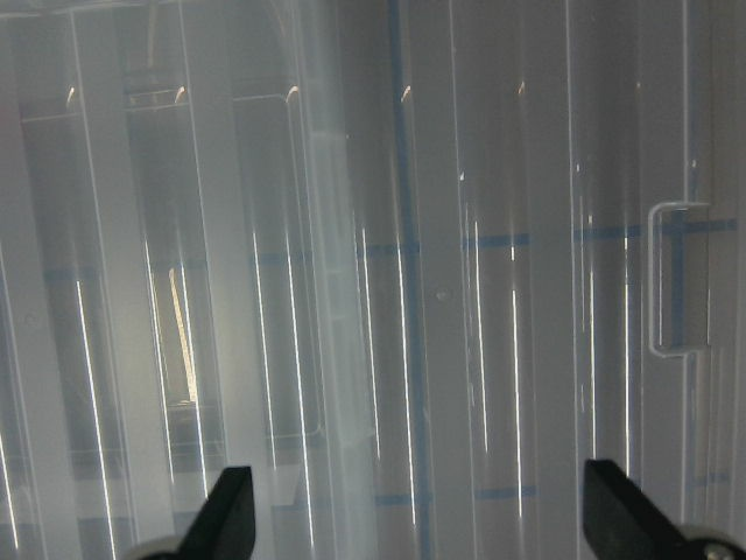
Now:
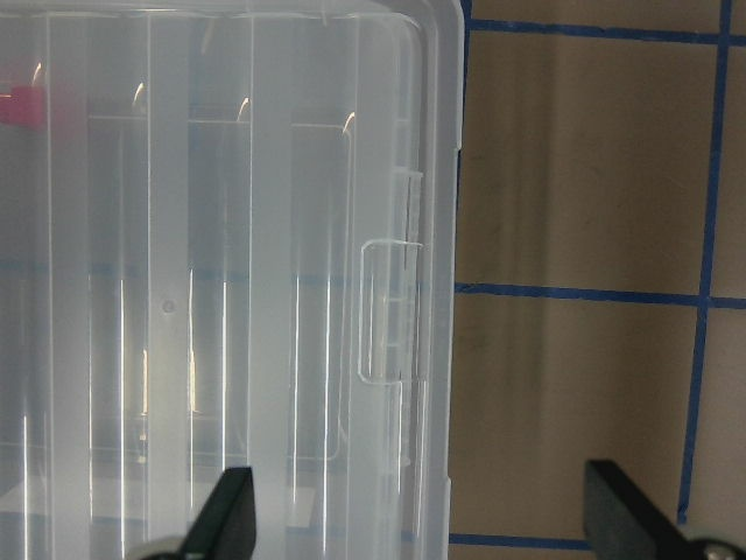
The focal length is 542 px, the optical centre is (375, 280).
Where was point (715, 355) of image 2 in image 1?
[695, 288]
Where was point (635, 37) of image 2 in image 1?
out of view
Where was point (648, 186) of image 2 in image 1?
[609, 121]
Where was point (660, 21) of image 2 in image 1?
out of view
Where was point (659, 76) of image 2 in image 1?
out of view
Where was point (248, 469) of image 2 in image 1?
on the gripper
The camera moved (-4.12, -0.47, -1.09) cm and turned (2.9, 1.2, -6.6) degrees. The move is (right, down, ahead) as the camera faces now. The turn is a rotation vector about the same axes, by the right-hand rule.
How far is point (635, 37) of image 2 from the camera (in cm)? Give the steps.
Same point in image 1: out of view, so can't triangulate
Estimated depth: about 48.7 cm
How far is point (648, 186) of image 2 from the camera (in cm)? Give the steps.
Same point in image 1: (609, 121)
Lens distortion: small
Corrected for the turn = (609, 121) rotated by (-2.9, -1.2, 6.6) degrees = (608, 178)
Disparity in x = 608 - 648 = -40 px
Pixels from centre = 608 - 375 = 233 px
Depth = (focal length * move right - pixels from centre * move ahead) / disparity = (542 * (-4.12) - 233 * (-1.09)) / (-40) = (-2233.04 - (-253.97)) / (-40) = -1979.07 / (-40) = 49.5 cm
